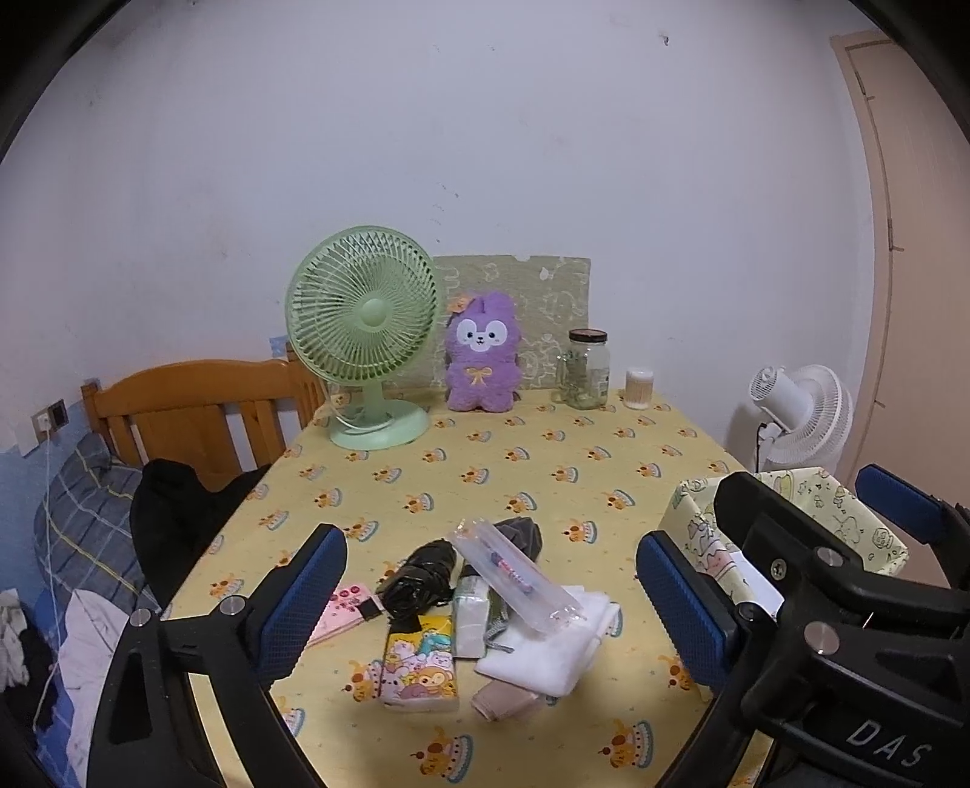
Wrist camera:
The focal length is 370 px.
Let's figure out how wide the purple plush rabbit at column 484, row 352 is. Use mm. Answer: Approx. 132 millimetres.
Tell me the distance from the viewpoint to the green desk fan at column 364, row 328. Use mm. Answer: Approx. 437 millimetres.
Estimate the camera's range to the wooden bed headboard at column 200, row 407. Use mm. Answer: Approx. 718 millimetres.
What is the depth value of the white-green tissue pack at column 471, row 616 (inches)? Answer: Approx. 8.5 inches.
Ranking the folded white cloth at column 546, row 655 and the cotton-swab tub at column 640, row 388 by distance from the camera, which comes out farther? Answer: The cotton-swab tub.
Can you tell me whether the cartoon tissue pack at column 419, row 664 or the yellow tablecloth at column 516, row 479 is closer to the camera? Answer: The cartoon tissue pack.
